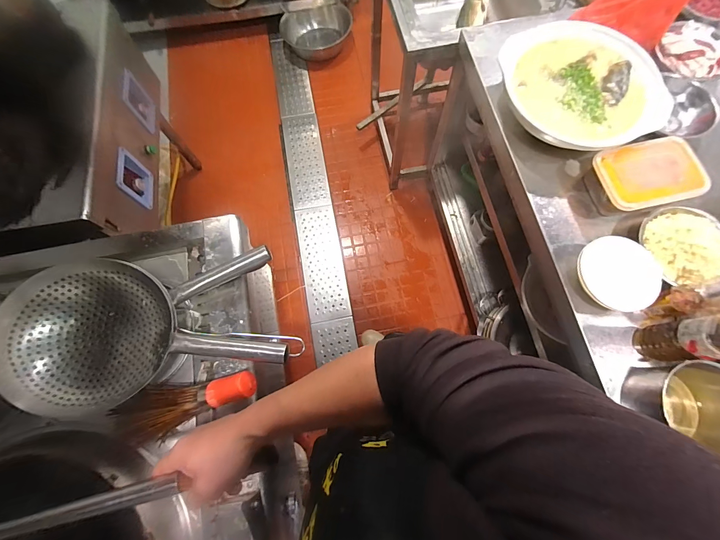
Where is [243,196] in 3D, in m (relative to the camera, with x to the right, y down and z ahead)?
(-0.609, -0.382, 1.710)

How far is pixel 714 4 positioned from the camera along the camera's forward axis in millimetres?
893

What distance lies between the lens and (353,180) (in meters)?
1.741

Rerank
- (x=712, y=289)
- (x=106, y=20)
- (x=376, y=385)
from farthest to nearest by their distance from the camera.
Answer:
1. (x=106, y=20)
2. (x=712, y=289)
3. (x=376, y=385)

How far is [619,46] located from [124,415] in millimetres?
1366

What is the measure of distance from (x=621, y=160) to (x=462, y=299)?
89.0cm

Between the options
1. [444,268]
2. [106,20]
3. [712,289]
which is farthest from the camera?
[444,268]

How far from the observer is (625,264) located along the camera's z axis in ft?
2.148

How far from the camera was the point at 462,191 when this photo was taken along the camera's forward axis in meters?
1.448

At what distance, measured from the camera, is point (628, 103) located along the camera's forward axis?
742mm

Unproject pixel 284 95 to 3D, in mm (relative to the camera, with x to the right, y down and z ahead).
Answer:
(-440, -1023, 1917)

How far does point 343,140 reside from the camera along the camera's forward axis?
182.6 centimetres

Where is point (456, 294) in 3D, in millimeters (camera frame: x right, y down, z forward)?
(454, 114, 1534)

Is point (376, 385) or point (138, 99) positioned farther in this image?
point (138, 99)

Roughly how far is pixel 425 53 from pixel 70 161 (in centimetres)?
101.3

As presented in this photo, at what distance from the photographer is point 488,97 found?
33.25 inches

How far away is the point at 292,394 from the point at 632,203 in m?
0.763

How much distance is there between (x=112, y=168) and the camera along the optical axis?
919mm

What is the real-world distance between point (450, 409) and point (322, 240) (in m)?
1.449

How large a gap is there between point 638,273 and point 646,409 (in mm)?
256

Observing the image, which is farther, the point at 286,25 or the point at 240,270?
the point at 286,25

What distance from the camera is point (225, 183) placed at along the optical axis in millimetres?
1738

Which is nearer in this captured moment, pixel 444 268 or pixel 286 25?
pixel 444 268
